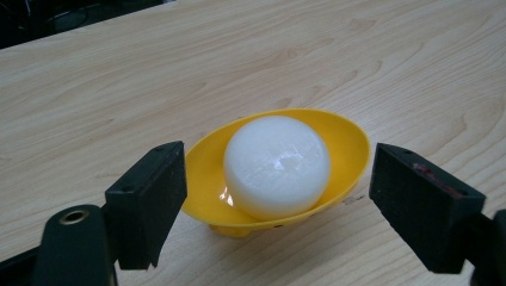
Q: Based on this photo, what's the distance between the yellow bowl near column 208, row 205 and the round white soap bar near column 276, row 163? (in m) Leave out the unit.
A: 0.053
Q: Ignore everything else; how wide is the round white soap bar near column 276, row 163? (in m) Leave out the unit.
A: 0.062
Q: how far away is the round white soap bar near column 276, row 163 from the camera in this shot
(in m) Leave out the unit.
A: 0.148
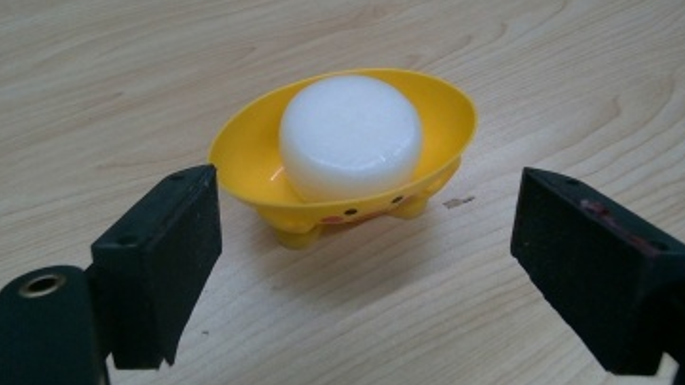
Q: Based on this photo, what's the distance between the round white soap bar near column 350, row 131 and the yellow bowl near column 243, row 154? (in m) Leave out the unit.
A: 0.057
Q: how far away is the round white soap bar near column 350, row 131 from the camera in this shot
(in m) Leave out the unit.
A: 0.177
